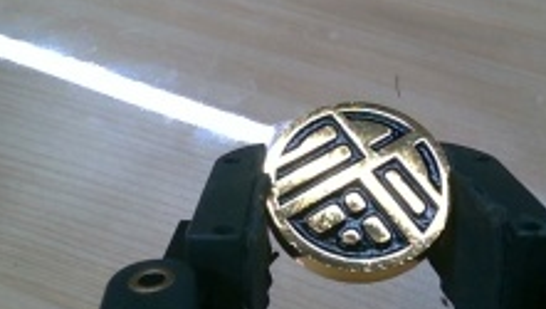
Input: Point (216, 263) is how far from the camera? In m, please. Reply in plain English.
Output: 0.072m, roughly.
Input: Point (137, 6) is how far from the camera? In m, please. Reply in plain English.
Output: 0.239m, roughly.
Input: Point (376, 82) is how far from the camera? In m, please. Reply in plain English.
Output: 0.206m, roughly.
Input: Point (406, 33) is how far from the camera? In m, please. Reply in plain English.
Output: 0.219m, roughly.
